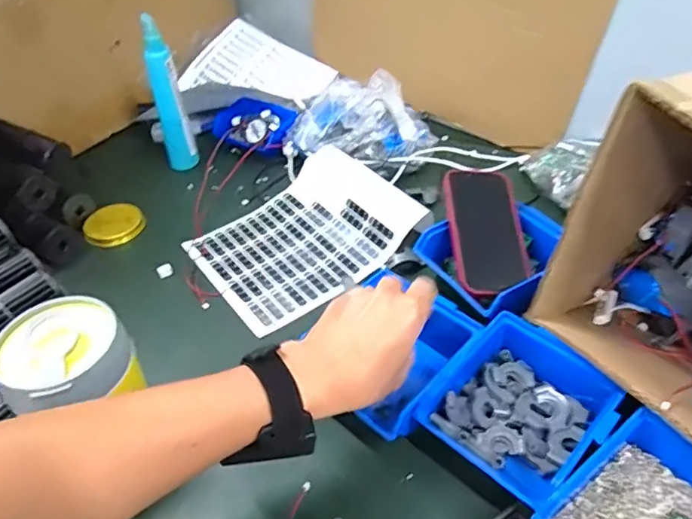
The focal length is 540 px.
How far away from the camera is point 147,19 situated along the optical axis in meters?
0.674

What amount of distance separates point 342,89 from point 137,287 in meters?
0.397

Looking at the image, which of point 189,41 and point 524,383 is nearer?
point 524,383

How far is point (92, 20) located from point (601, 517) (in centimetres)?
86.7

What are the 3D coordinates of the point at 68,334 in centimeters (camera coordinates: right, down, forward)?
(-20.6, 5.6, 39.9)

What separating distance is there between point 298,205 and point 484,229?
24.2cm

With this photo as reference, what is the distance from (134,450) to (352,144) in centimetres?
54.6

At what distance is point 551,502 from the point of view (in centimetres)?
36.9

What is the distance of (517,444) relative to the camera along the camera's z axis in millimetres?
444

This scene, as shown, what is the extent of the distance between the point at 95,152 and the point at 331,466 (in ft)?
2.140

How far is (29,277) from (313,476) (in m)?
0.330

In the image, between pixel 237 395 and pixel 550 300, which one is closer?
pixel 237 395

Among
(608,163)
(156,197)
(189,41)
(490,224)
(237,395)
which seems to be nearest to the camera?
(237,395)

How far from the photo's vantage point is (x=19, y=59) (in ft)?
2.437

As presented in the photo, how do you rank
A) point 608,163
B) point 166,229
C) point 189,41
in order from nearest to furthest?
point 608,163 → point 166,229 → point 189,41

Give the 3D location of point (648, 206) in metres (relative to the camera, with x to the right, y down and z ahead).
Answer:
(0.272, -0.048, 0.492)

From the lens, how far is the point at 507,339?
0.503 meters

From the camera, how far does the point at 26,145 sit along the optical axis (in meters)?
0.694

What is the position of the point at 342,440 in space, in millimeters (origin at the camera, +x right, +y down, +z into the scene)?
(-3, 160, 476)

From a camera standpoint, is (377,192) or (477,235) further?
(377,192)

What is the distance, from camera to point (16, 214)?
64.3 centimetres

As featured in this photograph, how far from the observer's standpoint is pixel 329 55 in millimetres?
1014

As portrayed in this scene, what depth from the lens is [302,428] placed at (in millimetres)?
359
